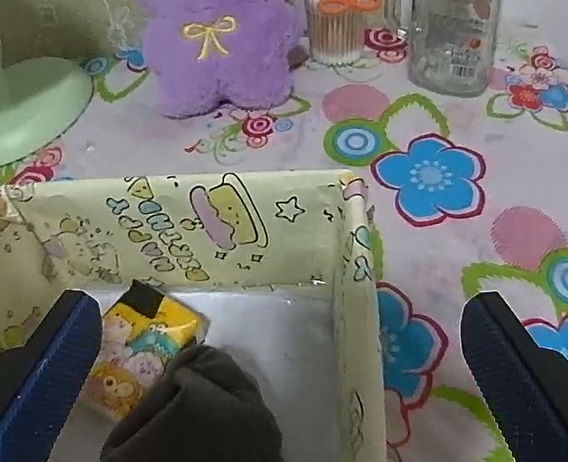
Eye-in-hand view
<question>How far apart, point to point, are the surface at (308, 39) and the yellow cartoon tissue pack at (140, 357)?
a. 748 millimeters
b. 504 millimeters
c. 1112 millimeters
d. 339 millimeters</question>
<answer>d.</answer>
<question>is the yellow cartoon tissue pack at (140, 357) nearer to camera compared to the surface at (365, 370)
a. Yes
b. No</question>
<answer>b.</answer>
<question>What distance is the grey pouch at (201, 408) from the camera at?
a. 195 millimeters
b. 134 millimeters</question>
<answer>a.</answer>
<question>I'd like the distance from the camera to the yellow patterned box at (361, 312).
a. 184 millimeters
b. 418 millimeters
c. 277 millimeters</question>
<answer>a.</answer>
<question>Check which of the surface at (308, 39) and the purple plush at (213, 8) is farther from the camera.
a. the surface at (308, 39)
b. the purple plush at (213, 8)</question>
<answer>a.</answer>
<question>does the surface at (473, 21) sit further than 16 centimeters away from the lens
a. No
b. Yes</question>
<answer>b.</answer>
